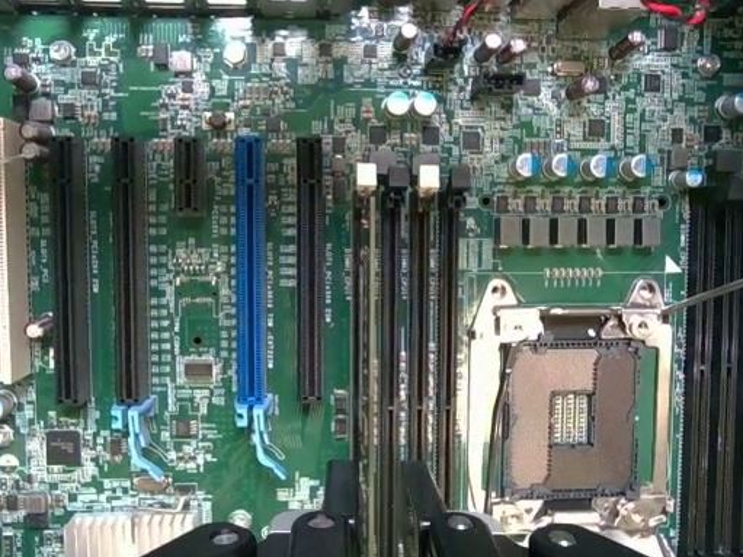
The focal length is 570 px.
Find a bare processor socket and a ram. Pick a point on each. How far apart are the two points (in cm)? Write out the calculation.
Bare processor socket: pixel (573, 409), depth ≈ 21.2 cm
Ram: pixel (372, 343), depth ≈ 20.6 cm
Gap across the image ≈ 7.9 cm
Depth gap = 21.2 − 20.6 = 0.6 cm
Straight-line distance = √(gap across the image² + depth gap²) = √(7.9² + 0.6²) = 7.9 cm
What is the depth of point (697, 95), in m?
0.210
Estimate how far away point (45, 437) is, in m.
0.201
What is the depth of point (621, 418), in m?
0.213
